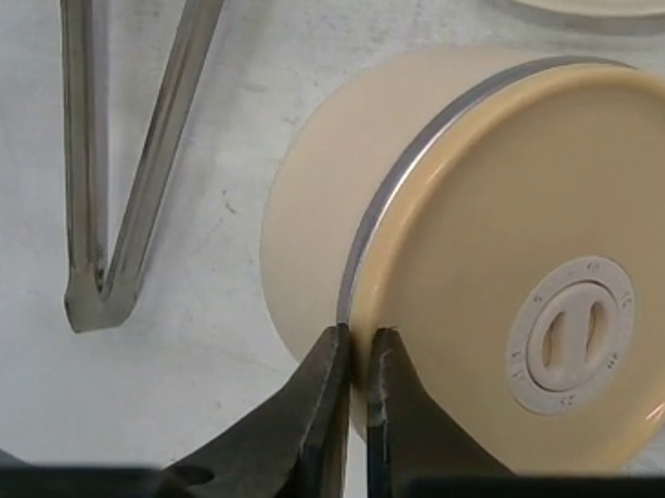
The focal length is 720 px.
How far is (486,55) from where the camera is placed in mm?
166

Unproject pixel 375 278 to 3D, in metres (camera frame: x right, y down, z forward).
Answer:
(0.009, 0.006, 0.140)

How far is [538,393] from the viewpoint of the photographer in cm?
17.4

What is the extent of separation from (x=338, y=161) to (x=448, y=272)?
3.8 cm

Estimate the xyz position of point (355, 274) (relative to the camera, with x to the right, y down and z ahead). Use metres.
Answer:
(0.005, 0.005, 0.144)

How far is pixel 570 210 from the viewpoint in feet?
0.525

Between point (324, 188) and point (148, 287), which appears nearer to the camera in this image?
point (324, 188)

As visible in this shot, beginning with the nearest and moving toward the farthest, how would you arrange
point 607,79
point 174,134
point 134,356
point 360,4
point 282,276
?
point 607,79
point 282,276
point 360,4
point 174,134
point 134,356

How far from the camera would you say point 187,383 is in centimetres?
33.2

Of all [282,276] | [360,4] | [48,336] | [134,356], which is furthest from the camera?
[48,336]

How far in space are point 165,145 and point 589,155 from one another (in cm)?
21.5

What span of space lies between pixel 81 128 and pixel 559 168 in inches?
10.11

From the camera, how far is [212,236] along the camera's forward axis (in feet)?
1.073

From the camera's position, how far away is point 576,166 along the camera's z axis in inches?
6.14

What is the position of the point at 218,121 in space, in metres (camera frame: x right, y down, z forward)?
(-0.051, -0.057, 0.328)

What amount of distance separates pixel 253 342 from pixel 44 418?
0.141m

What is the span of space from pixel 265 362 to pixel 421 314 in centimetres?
17.1

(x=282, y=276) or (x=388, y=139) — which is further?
(x=282, y=276)

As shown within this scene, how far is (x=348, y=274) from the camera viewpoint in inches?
5.81

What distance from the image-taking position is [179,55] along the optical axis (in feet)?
1.027

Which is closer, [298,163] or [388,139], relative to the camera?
[388,139]

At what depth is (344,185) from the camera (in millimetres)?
160

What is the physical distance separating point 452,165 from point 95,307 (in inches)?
9.72
